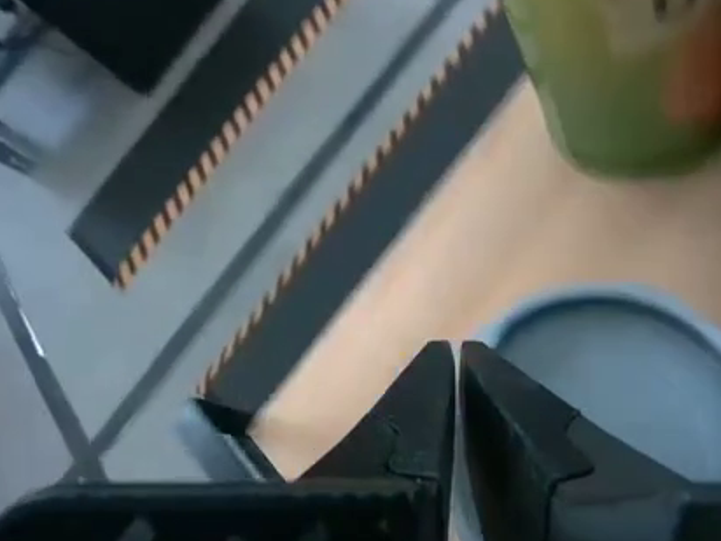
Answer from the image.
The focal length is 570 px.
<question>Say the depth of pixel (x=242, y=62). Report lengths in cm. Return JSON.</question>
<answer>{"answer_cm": 204.2}</answer>
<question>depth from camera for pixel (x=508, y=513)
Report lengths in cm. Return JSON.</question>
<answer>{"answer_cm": 7.1}</answer>
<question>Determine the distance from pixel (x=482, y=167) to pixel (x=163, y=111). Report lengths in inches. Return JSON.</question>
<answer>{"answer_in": 86.1}</answer>
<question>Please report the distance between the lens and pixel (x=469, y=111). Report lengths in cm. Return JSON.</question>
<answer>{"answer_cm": 23.3}</answer>
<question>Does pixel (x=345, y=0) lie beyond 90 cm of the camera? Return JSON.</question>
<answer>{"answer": true}</answer>
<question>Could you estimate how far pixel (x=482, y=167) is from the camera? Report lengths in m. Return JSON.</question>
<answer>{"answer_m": 0.206}</answer>
